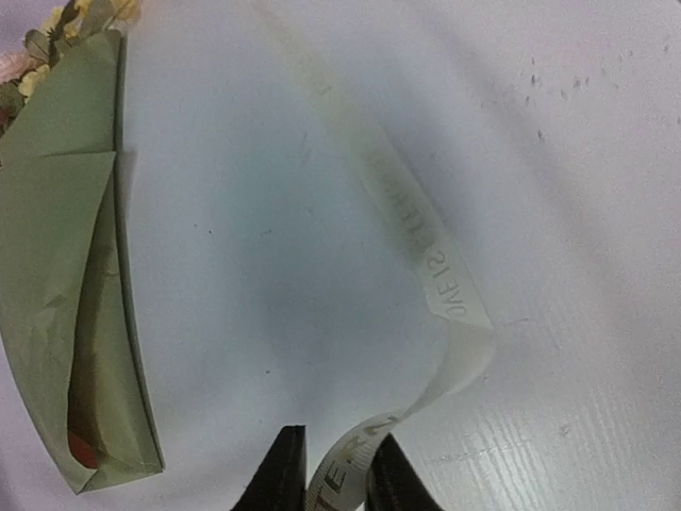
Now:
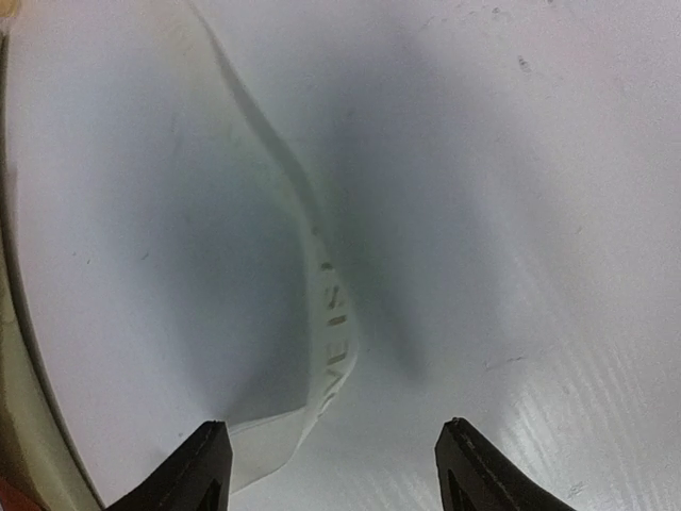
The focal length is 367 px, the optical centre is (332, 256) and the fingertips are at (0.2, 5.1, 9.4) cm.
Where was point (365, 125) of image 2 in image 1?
[443, 161]
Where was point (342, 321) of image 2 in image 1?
[446, 270]
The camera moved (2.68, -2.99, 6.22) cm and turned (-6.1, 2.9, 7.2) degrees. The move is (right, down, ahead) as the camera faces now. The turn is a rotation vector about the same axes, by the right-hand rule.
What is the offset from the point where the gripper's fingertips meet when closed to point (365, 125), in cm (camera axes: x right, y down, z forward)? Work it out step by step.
In image 1: (443, 161)
Lens distortion: too large to triangulate
Depth: about 11.0 cm
Right of the camera: about 1.0 cm
Down from the camera: about -4.1 cm
Offset = (right, down, depth) - fingertips = (1.0, -4.1, 11.0) - (0.2, 5.1, 9.4) = (0.8, -9.2, 1.6) cm
Between the fingers? no
